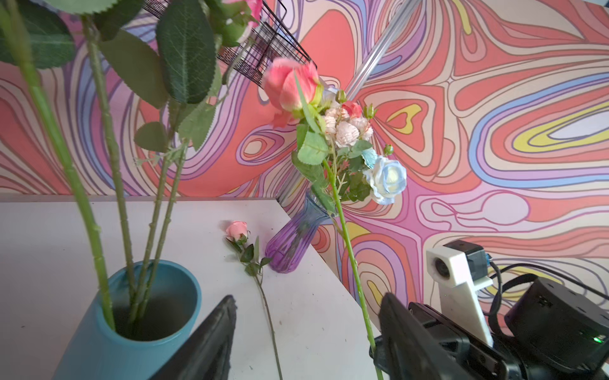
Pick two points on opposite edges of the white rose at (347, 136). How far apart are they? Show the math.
Physical size ≈ 5.2 cm
Opposite edges: (347, 146), (348, 123)
Size in the image = sqrt((348 - 347)^2 + (146 - 123)^2) = 23 px
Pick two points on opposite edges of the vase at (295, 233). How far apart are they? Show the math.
Physical size ≈ 8.0 cm
Opposite edges: (285, 225), (309, 243)
Size in the image = sqrt((309 - 285)^2 + (243 - 225)^2) = 30 px
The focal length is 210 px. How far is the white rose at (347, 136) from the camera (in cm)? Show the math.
Depth = focal length * physical size / size in the image = 210 * 5.2 / 23 = 47.5 cm
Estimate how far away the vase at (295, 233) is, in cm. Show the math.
Depth = focal length * physical size / size in the image = 210 * 8.0 / 30 = 56.0 cm
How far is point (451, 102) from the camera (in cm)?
64.2
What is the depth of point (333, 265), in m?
0.83
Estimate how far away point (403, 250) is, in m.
0.69
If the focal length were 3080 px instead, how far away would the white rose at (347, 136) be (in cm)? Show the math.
Depth = focal length * physical size / size in the image = 3080 * 5.2 / 23 = 696.3 cm
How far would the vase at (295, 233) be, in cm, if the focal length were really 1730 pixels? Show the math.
Depth = focal length * physical size / size in the image = 1730 * 8.0 / 30 = 461.3 cm
